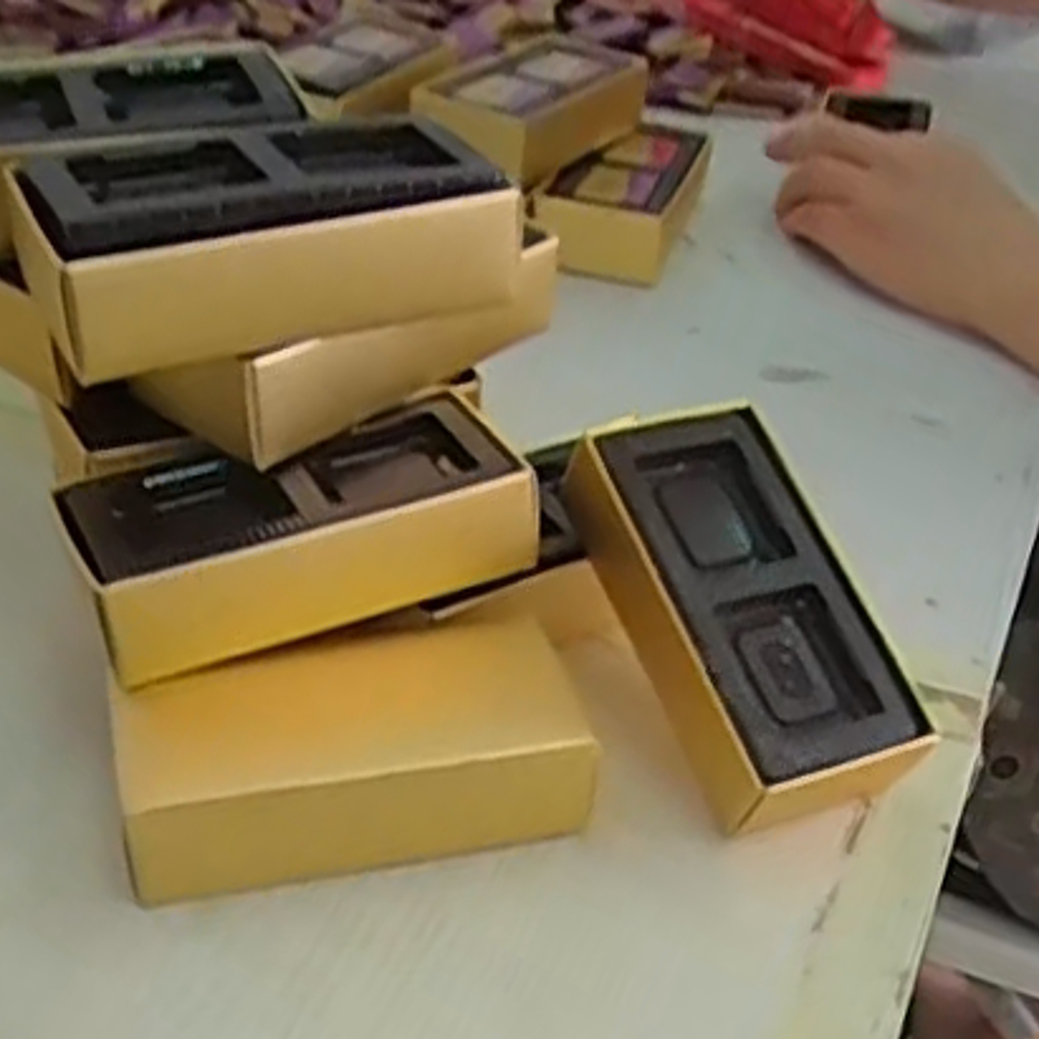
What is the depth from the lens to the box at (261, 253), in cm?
36.3
